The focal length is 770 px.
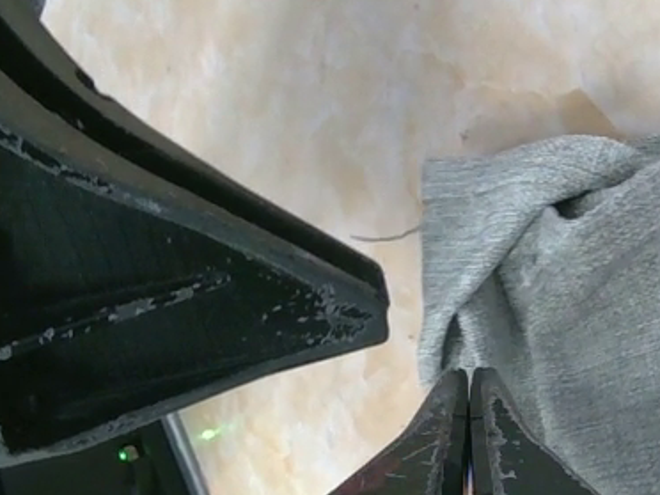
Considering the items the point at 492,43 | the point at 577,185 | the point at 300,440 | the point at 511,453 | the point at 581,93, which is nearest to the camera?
the point at 511,453

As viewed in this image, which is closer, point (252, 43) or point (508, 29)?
point (508, 29)

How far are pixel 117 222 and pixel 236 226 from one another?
0.072ft

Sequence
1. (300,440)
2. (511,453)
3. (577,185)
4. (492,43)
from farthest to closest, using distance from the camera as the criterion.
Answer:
(300,440)
(492,43)
(577,185)
(511,453)

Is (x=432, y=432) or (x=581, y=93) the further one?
(x=581, y=93)

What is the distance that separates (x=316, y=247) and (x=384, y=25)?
0.079m

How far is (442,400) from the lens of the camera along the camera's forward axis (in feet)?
0.396

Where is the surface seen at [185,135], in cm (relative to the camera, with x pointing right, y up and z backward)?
(-5.7, 4.5, -33.4)

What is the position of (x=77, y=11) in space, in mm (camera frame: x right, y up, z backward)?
(-123, 118, -423)

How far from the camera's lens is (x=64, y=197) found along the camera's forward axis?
15.6 centimetres

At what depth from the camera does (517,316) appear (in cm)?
16.3

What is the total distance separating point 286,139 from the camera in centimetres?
27.1

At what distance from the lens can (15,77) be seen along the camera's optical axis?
0.175m

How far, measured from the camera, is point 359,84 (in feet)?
0.773

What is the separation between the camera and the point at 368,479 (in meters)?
0.092

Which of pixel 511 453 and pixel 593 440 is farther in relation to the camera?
pixel 593 440

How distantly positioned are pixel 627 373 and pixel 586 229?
1.22 inches

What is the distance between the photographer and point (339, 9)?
24.1 cm

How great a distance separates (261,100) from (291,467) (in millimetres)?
133

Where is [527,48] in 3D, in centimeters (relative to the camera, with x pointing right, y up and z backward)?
(4.7, 4.8, -18.0)

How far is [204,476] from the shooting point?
13.78 inches

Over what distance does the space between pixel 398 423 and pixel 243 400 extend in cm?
9.6

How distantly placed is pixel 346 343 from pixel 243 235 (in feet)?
0.109
